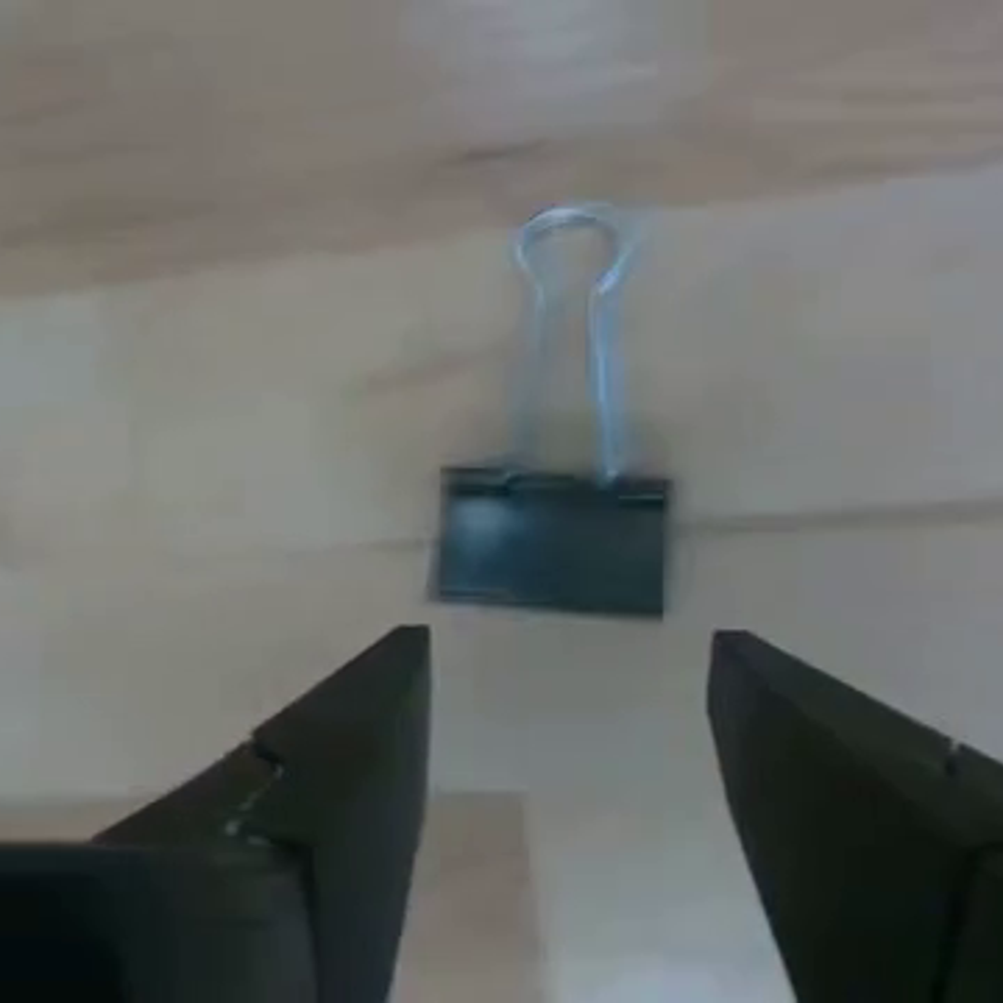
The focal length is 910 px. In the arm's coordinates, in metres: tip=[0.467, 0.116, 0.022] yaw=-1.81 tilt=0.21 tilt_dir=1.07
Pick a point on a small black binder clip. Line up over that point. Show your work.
Small black binder clip: pixel (553, 536)
Going straight down, the gripper lands at: (594, 586)
Error right in the image ≈ -0.007 m
Error up in the image ≈ 0.007 m
Image right, in the arm's axes = (cos(yaw), sin(yaw)) = (cos(-1.81), sin(-1.81)) = (-0.237, -0.972)
Image up, in the arm's axes = (-sin(yaw), cos(yaw)) = (0.972, -0.237)
Move = error right × image right + error up × image up = -0.007 × (-0.237, -0.972) + 0.007 × (0.972, -0.237) = (0.008, 0.005) m
Goal = tip + move = (0.467, 0.116) + (0.008, 0.005) = (0.475, 0.121) m
Length of the move = √(0.008² + 0.005²) = 0.009 m
Lined up already (within 0.02 m)? 0.009 < 0.02, so yes
